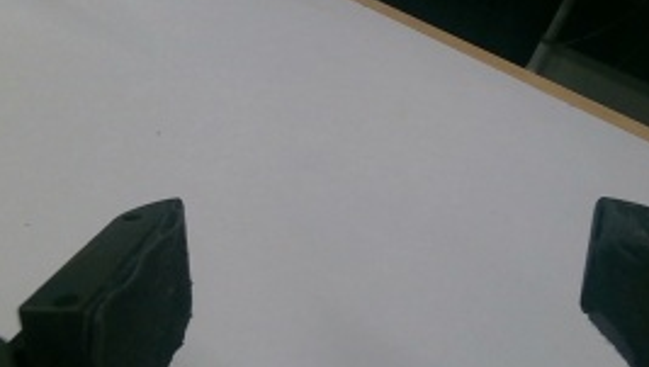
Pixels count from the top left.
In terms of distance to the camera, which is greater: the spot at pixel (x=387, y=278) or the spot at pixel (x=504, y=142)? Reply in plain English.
The farther one is the spot at pixel (x=504, y=142).
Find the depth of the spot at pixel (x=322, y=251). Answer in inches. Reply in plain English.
Maybe 8.5 inches.
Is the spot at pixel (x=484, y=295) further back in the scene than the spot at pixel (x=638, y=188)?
No
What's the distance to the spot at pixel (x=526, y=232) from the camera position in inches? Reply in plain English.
Depth: 10.3 inches.
